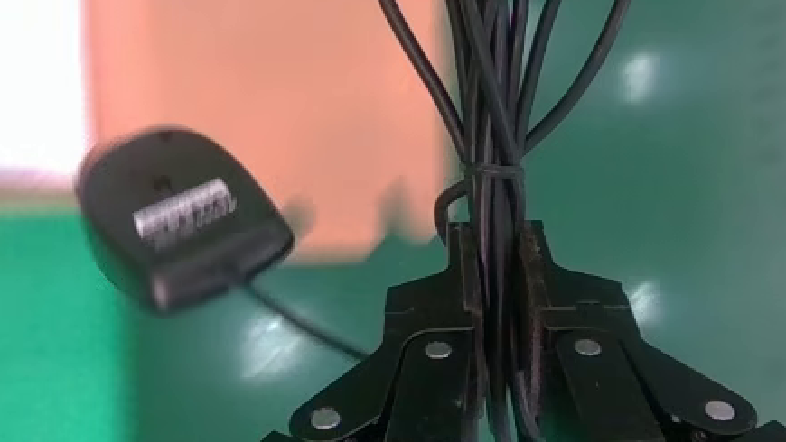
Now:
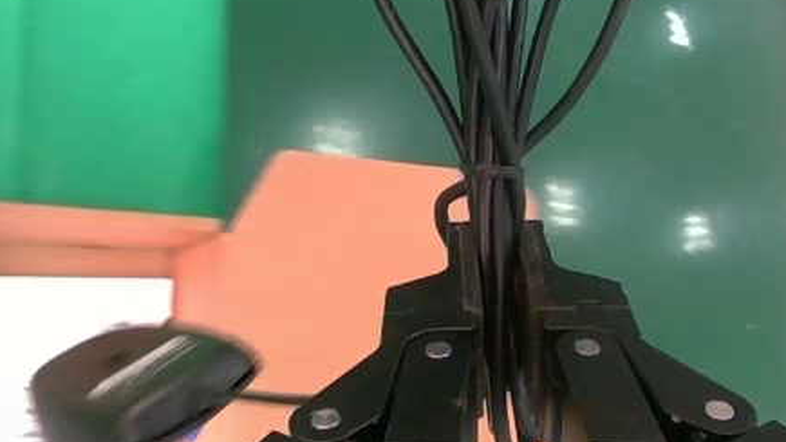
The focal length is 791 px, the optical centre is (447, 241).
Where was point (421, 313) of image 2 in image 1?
on the gripper
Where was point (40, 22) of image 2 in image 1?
out of view
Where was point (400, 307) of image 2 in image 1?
on the gripper
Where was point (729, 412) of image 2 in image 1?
on the gripper
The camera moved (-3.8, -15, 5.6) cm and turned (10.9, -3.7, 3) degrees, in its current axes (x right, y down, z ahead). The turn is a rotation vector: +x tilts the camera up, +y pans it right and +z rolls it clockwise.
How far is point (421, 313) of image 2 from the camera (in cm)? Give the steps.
In image 1: it moves with the camera, so can't triangulate
Depth by eye ≈ 12.8 cm
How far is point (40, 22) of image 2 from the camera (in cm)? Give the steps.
In image 1: out of view, so can't triangulate
Depth by eye ≈ 40.8 cm
